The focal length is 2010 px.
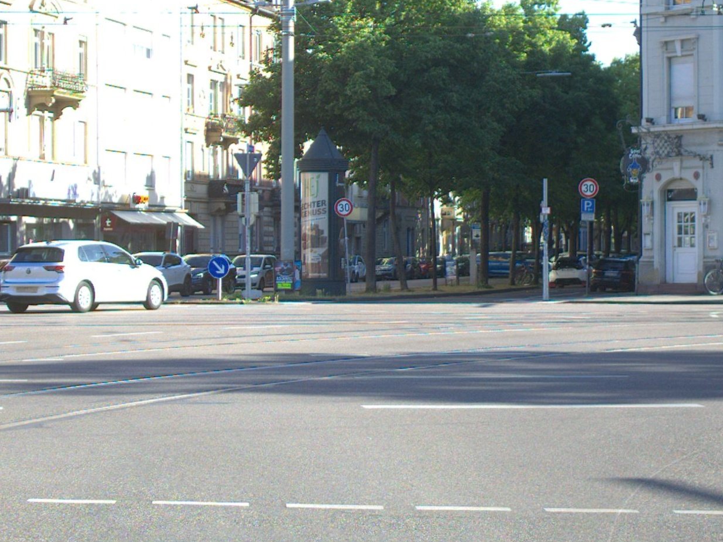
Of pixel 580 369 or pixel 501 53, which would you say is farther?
pixel 501 53

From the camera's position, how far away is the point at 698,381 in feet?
65.9

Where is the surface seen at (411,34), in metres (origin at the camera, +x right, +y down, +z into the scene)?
(1.73, -8.09, 69.58)

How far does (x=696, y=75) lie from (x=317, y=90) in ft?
48.4

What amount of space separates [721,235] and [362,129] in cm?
1620

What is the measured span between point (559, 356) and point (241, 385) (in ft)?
18.9

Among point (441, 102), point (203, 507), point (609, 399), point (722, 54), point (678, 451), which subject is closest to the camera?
point (203, 507)

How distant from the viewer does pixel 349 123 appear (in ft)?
233

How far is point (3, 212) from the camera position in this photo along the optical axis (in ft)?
249

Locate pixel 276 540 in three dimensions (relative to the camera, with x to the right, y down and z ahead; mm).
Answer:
(-412, 1296, 9738)

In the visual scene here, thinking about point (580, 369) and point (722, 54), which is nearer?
point (580, 369)

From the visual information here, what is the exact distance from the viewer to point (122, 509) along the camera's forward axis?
10655 millimetres

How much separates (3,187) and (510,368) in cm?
5668

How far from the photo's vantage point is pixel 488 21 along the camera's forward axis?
6922 cm

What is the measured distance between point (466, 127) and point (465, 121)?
1.04 metres

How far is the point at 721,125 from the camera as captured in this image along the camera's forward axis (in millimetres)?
58069

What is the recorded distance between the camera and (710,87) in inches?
2320

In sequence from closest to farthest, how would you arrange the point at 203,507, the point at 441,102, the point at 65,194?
the point at 203,507 < the point at 441,102 < the point at 65,194

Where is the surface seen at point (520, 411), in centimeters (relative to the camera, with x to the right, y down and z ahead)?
(131, 116, 1677)

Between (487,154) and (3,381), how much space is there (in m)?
56.9

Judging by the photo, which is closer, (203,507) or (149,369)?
(203,507)

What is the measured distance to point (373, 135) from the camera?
70.7 m

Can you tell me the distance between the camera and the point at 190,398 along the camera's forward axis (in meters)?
17.5
